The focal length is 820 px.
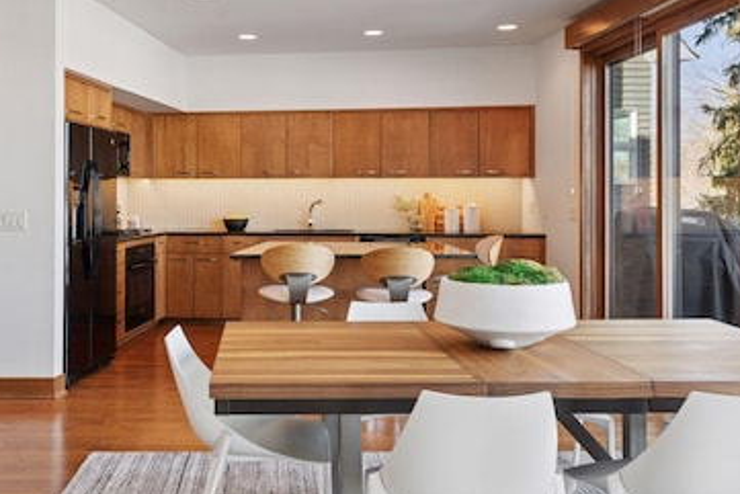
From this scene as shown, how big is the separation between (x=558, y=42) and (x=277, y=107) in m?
2.68

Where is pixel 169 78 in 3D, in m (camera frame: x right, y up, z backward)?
(-1.85, 1.55, -7.31)

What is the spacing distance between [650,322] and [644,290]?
247cm

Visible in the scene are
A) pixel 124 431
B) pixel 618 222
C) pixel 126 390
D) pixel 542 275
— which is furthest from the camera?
pixel 618 222

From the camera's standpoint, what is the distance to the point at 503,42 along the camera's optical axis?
756cm

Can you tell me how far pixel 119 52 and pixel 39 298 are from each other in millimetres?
2109

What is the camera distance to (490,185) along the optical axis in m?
8.23

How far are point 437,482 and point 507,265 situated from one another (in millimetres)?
856

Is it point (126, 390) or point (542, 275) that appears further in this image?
point (126, 390)

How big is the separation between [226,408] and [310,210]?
6.28 meters

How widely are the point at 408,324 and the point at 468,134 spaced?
5.04 m

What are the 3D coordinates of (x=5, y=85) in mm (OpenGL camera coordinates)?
(-2260, 1002, -4836)

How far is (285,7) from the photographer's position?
5852 millimetres

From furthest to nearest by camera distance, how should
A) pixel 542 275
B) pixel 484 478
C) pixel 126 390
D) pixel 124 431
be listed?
pixel 126 390 > pixel 124 431 > pixel 542 275 > pixel 484 478

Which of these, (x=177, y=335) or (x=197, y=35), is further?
(x=197, y=35)

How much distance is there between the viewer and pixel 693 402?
2115mm

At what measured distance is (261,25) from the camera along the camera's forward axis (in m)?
6.51

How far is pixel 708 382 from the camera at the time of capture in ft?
7.48

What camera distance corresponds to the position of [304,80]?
7.90 metres

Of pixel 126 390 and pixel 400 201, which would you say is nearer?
pixel 126 390

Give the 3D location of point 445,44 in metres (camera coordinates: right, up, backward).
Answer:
(0.70, 1.89, -7.59)

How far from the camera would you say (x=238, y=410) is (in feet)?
7.11

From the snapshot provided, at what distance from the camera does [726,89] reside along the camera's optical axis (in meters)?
4.58
